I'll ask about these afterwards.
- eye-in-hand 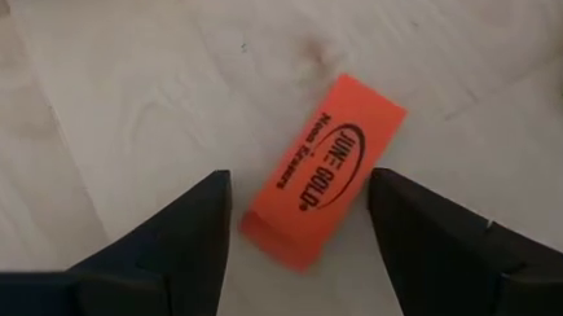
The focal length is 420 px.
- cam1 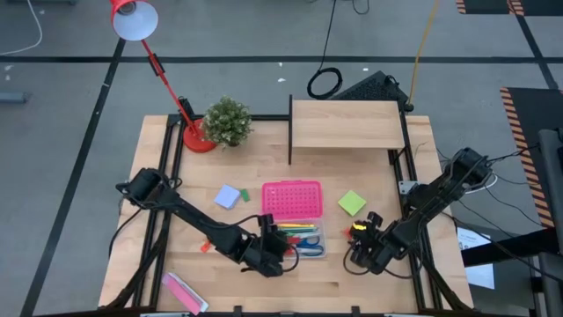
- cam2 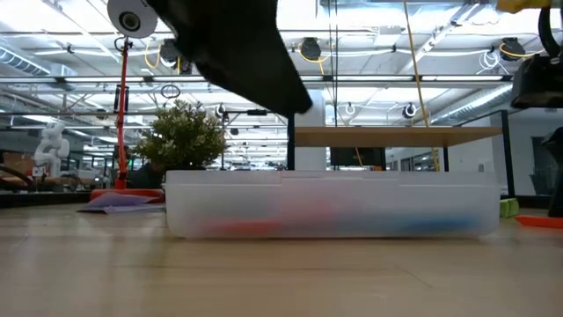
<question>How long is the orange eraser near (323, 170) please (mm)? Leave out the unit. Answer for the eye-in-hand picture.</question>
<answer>49</answer>
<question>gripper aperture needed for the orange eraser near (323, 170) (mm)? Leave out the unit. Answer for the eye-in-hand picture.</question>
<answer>20</answer>
